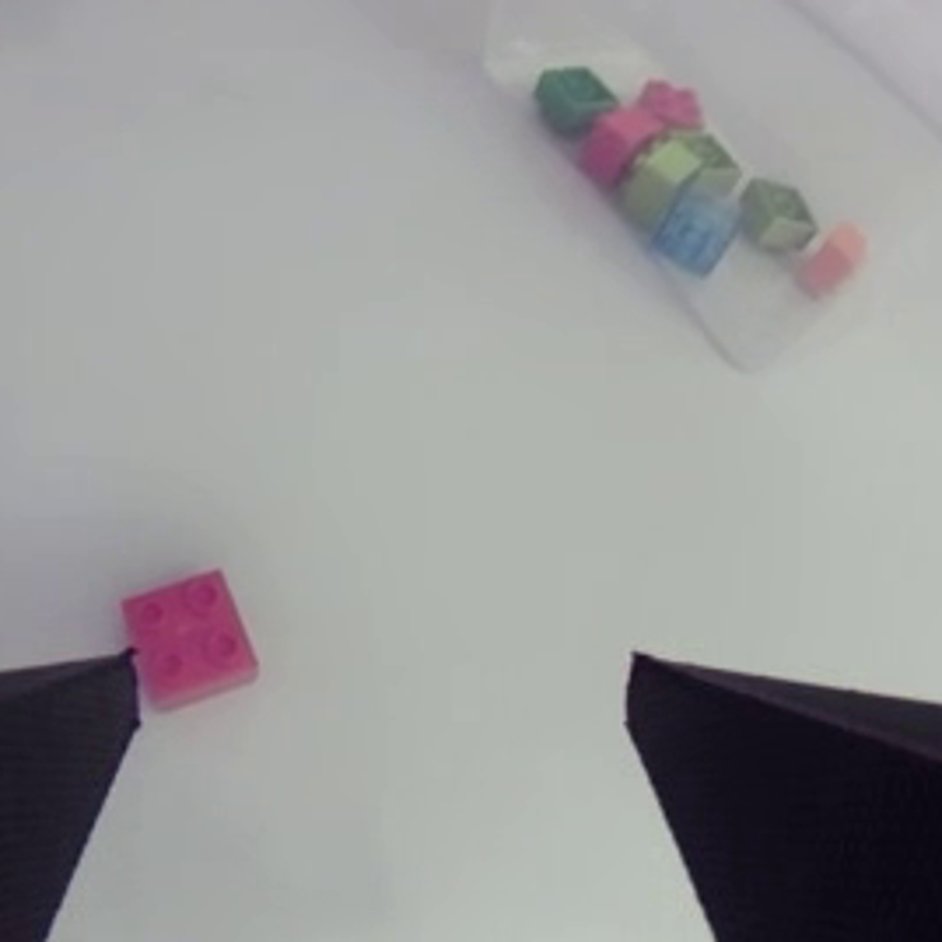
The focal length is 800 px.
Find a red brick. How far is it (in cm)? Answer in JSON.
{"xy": [190, 639], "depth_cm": 21.5}
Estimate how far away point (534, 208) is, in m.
0.349
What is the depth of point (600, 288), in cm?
33.4
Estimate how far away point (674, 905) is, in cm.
21.9
